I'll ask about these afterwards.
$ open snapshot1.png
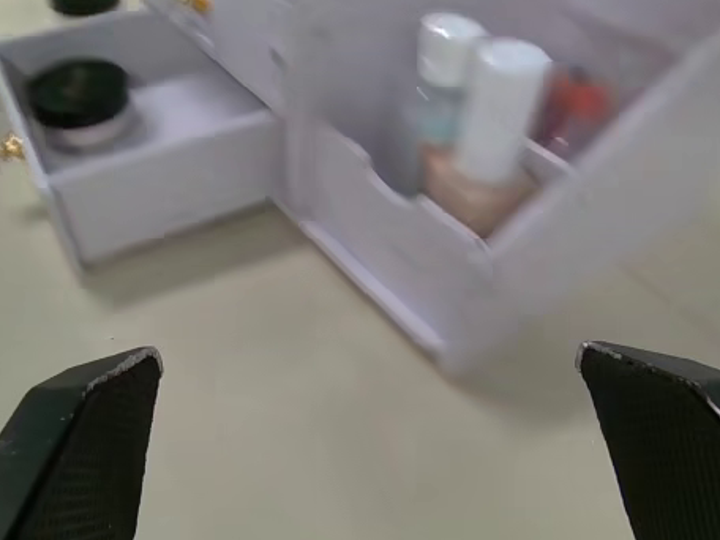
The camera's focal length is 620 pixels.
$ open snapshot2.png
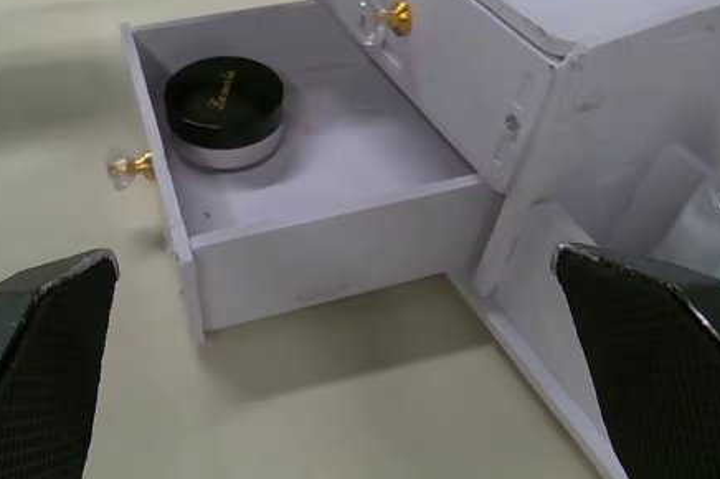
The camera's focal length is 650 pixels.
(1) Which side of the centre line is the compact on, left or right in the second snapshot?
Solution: left
